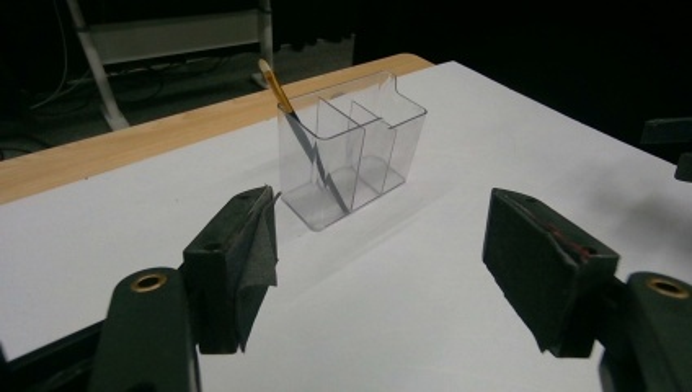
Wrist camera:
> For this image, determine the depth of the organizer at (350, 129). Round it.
26 cm
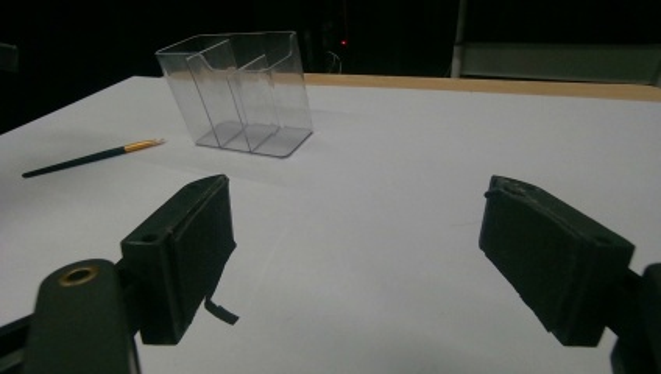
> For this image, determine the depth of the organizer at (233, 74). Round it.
28 cm
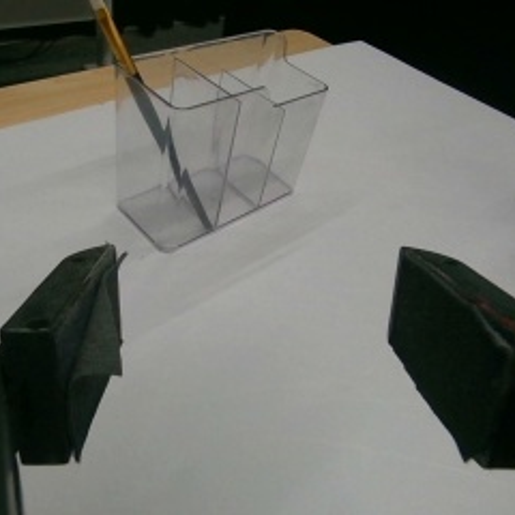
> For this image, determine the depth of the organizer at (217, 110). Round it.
24 cm
